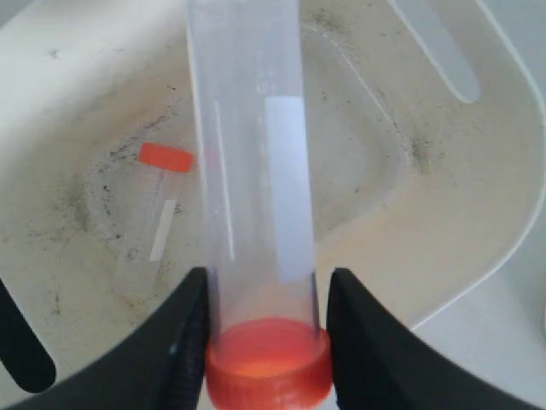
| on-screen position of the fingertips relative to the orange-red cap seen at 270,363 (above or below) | above |
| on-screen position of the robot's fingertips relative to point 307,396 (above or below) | above |
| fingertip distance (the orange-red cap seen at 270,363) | 23mm |
